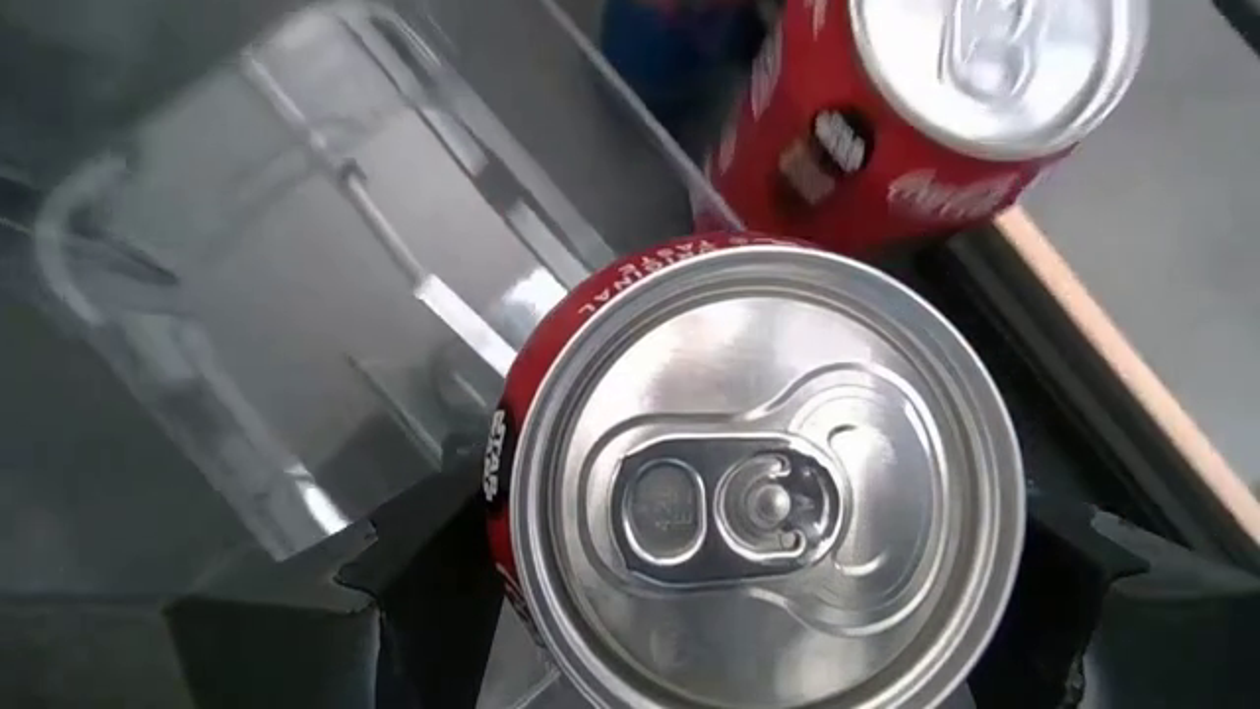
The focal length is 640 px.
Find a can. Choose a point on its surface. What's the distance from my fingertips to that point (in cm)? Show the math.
Where the fingertips would meet: at (702, 466), depth: about 10.9 cm
Can: at (755, 473), depth: about 7.5 cm
Ahead = object depth - fingertip depth = 7.5 - 10.9 = -3.4 cm
Right of the fingertips: about 0.3 cm
Down from the fingertips: about -0.5 cm
Straight-line distance = sqrt(ahead^2 + right^2 + down^2) = sqrt((-3.4)^2 + 0.3^2 + (-0.5)^2) = 3.4 cm
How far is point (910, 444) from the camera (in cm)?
7.5
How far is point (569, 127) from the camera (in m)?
0.22
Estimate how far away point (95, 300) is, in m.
0.21
